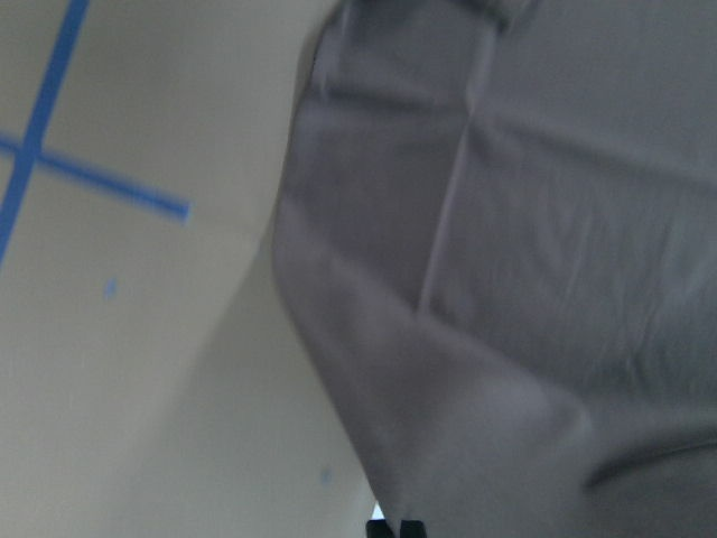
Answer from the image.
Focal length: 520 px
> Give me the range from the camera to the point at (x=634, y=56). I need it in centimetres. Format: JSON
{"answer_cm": 35.1}
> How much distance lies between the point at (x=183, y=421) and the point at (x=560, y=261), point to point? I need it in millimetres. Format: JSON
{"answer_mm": 268}
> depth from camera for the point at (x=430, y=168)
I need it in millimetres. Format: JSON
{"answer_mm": 337}
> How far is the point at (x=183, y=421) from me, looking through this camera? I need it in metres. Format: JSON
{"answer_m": 0.329}
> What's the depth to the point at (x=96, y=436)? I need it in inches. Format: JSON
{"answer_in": 12.6}
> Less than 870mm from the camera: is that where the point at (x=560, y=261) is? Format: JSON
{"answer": true}
